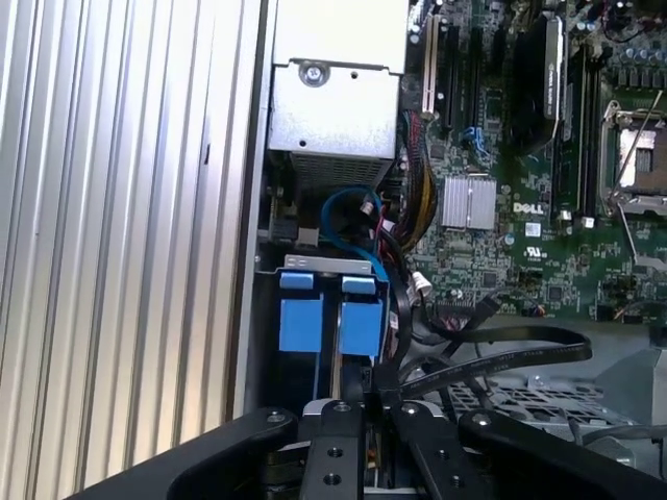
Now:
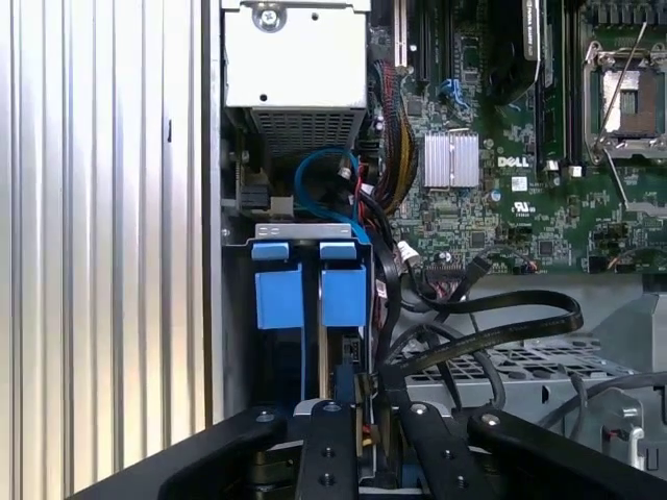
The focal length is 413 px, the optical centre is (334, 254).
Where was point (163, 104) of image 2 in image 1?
[203, 130]
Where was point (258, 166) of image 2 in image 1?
[291, 199]
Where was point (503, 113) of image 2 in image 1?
[522, 161]
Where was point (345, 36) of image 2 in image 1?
[380, 94]
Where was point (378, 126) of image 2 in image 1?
[402, 166]
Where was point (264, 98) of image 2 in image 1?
[303, 144]
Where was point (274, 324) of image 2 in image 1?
[294, 347]
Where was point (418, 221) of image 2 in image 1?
[433, 257]
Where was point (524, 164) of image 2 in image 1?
[539, 211]
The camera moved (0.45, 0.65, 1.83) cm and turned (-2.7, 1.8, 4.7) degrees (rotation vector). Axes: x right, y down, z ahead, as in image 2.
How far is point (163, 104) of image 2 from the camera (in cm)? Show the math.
In image 1: (203, 130)
Lens distortion: small
Corrected for the turn = (203, 130) rotated by (2.7, -1.8, -4.7) degrees = (176, 119)
Shift in y = 119 − 104 = 15 px
Pixels from centre = 119 − 254 = -135 px
Depth = (focal length × move down − pixels from centre × move ahead) ÷ shift = (413 × 0.65 − (-135) × 1.83) ÷ 15 = (268.45 − (-247.05)) ÷ 15 = 515.5 ÷ 15 = 34.4 cm
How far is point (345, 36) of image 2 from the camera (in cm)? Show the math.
In image 1: (380, 94)
Lens distortion: small
Corrected for the turn = (380, 94) rotated by (2.7, -1.8, -4.7) degrees = (353, 69)
Shift in y = 69 − 36 = 33 px
Pixels from centre = 69 − 254 = -185 px
Depth = (focal length × move down − pixels from centre × move ahead) ÷ shift = (413 × 0.65 − (-185) × 1.83) ÷ 33 = (268.45 − (-338.55)) ÷ 33 = 607 ÷ 33 = 18.4 cm
